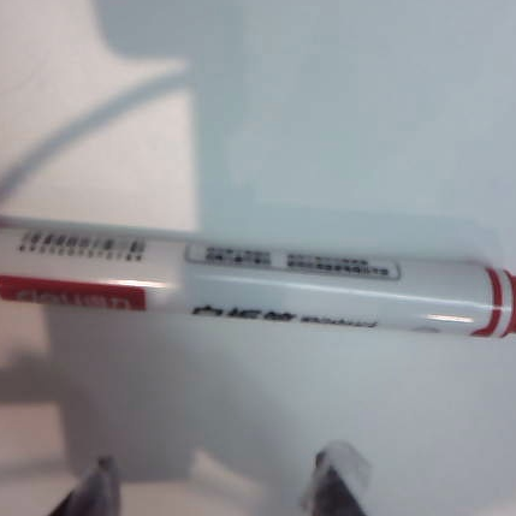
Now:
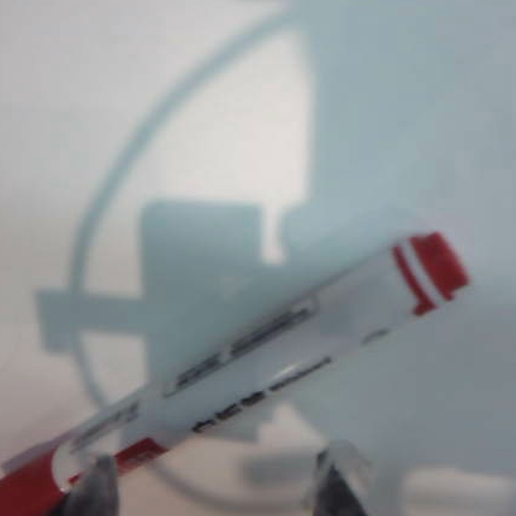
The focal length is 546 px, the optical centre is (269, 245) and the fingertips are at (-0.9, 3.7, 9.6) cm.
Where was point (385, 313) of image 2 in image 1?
[457, 316]
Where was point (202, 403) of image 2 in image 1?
[228, 291]
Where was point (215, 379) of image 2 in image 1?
[257, 277]
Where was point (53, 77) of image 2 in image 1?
out of view
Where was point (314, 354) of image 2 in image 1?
[368, 312]
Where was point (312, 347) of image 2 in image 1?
[372, 305]
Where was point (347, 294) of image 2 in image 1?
[433, 281]
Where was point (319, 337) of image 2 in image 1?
[385, 301]
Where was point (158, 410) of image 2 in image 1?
[172, 269]
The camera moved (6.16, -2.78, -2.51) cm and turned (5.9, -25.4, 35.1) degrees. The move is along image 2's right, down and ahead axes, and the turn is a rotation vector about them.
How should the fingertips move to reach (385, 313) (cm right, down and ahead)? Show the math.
In image 1: (457, 316)
Lens distortion: small
Corrected for the turn = (457, 316) rotated by (-5.9, 25.4, -35.1) degrees = (820, 151)
Shift in x = 820 - 385 = 435 px
Pixels from centre = 820 - 269 = 551 px
Depth = (focal length · move right - pixels from centre · move ahead) / shift = (546 · 6.16 - 551 · (-2.51)) / 435 = (3363.36 - (-1383.01)) / 435 = 4746.37 / 435 = 10.9 cm
Right of the camera = (x - centre x) · depth / focal length = (385 - 269) · 10.9 / 546 = 2.3 cm
Down from the camera = (y - centre y) · depth / focal length = (313 - 245) · 10.9 / 546 = 1.4 cm
Offset = (right, down, depth) - fingertips = (2.3, 1.4, 10.9) - (-0.9, 3.7, 9.6) = (3.2, -2.3, 1.3) cm
Is that point where the fingertips would close? no
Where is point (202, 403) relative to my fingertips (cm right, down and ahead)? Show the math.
In image 1: (228, 291)
Lens distortion: small
Corrected for the turn = (228, 291) rotated by (-5.9, 25.4, -35.1) degrees = (522, 291)
Shift in x = 522 - 202 = 320 px
Pixels from centre = 522 - 269 = 253 px
Depth = (focal length · move right - pixels from centre · move ahead) / shift = (546 · 6.16 - 253 · (-2.51)) / 320 = (3363.36 - (-635.03)) / 320 = 3998.39 / 320 = 12.5 cm
Right of the camera = (x - centre x) · depth / focal length = (202 - 269) · 12.5 / 546 = -1.5 cm
Down from the camera = (y - centre y) · depth / focal length = (403 - 245) · 12.5 / 546 = 3.6 cm
Offset = (right, down, depth) - fingertips = (-1.5, 3.6, 12.5) - (-0.9, 3.7, 9.6) = (-0.6, -0.1, 2.9) cm
Is that point where the fingertips would close? no
